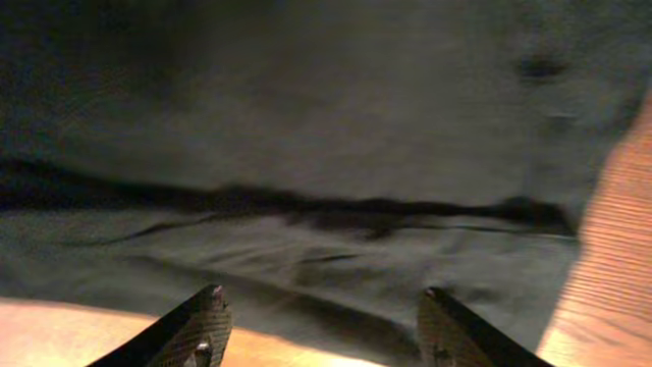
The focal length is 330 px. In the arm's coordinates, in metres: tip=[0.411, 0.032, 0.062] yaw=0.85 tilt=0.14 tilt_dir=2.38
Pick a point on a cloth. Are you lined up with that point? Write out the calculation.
Cloth: at (331, 154)
Where the gripper would land: (322, 211)
Gap right in the image ~ 0.004 m
Gap up in the image ~ 0.027 m
Image right, in the arm's axes = (cos(yaw), sin(yaw)) = (cos(0.85), sin(0.85)) = (0.660, 0.751)
Image up, in the arm's axes = (-sin(yaw), cos(yaw)) = (-0.751, 0.660)
Move = gap right * image right + gap up * image up = 0.004 * (0.660, 0.751) + 0.027 * (-0.751, 0.660) = (-0.018, 0.021) m
Target = tip + move = (0.411, 0.032) + (-0.018, 0.021) = (0.393, 0.053) m
Distance to move = sqrt((-0.018)**2 + 0.021**2) = 0.028 m
Lined up (within 0.02 m)? 0.028 >= 0.02, so no
